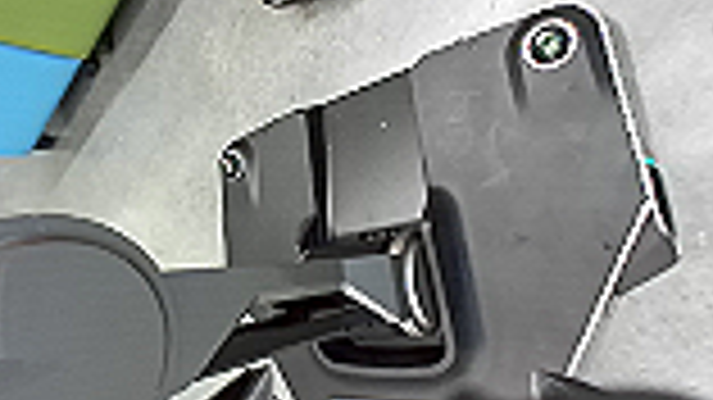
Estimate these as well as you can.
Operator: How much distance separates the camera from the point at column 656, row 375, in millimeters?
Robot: The camera is 642 mm from the point at column 656, row 375.
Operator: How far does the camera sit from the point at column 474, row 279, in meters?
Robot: About 0.490 m from the camera.
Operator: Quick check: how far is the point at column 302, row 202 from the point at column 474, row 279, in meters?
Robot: Roughly 0.305 m in a straight line.
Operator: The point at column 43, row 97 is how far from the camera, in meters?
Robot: About 1.435 m from the camera.
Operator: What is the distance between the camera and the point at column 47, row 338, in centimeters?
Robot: It's 19.6 cm away.
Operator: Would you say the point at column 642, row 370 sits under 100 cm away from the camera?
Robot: Yes
